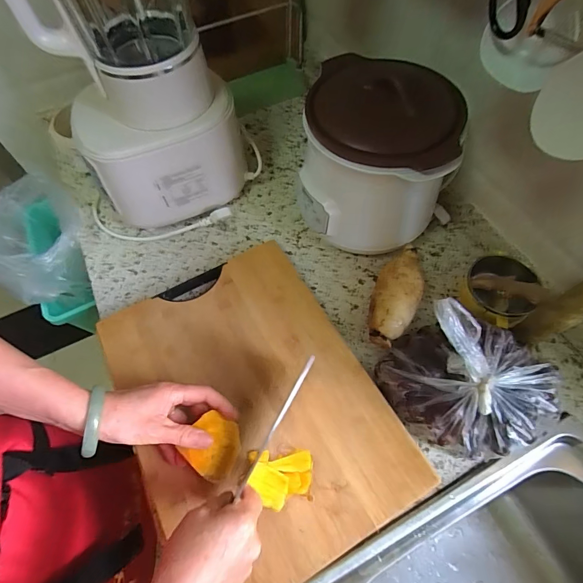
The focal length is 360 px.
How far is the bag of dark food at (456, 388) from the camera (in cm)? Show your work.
Opposite edges: (402, 336), (535, 439)
True size ≈ 19.6 cm
Size in pixels = sqrt((535 - 402)^2 + (439 - 336)^2) = 168 px
Distance from the camera = focal length * true size / size in pixels = 360 * 19.6 / 168 = 42.0 cm
